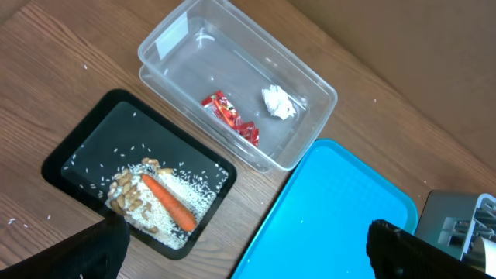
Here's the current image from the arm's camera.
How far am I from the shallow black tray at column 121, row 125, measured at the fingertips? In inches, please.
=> The gap from the gripper tips to the shallow black tray at column 121, row 125 is around 17.0 inches.
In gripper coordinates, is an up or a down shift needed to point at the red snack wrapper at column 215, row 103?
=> In the end effector's frame, pointing straight at the red snack wrapper at column 215, row 103 requires the gripper to move down.
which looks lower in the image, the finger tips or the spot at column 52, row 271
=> The spot at column 52, row 271 is lower in the image.
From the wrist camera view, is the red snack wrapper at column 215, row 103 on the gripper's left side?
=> Yep.
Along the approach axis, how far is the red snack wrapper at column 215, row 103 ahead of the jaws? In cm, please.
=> Depth-wise, along the approach, the red snack wrapper at column 215, row 103 lies in front of the fingers by 38.6 centimeters.
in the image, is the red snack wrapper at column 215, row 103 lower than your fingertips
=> Nope.
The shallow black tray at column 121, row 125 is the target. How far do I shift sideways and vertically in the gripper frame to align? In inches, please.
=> Aligning the claw with the shallow black tray at column 121, row 125 in the gripper frame takes 9.1 inches to the left and 4.1 inches down.
